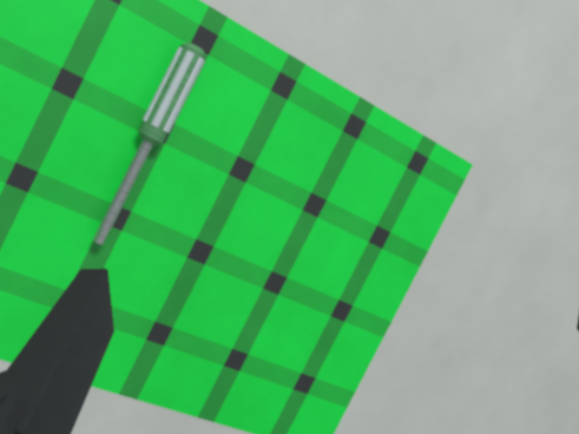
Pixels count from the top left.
closer one (the surface at (189, 261), the surface at (564, 414)) - the surface at (189, 261)
measured depth of the screwdriver at (157, 124) - 40 cm
distance from the surface at (566, 255) to the screwdriver at (157, 124) - 36 cm
measured depth of the surface at (116, 196) - 41 cm
range offset the surface at (538, 257) behind the surface at (31, 86) - 19 cm
